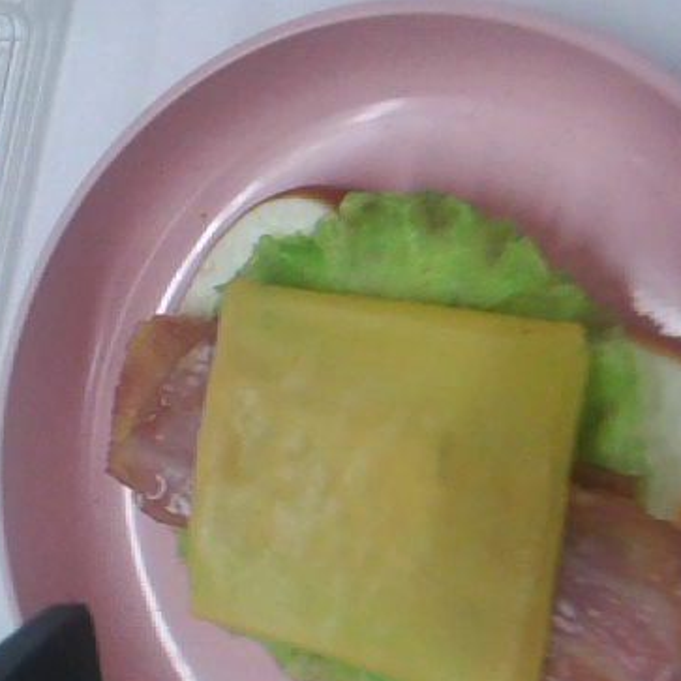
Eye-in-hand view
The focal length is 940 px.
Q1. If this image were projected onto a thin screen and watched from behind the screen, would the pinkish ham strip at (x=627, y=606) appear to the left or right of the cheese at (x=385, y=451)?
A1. left

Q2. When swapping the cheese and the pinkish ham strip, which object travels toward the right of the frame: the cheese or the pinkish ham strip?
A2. the cheese

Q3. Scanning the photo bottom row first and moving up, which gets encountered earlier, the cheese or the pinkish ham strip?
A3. the pinkish ham strip

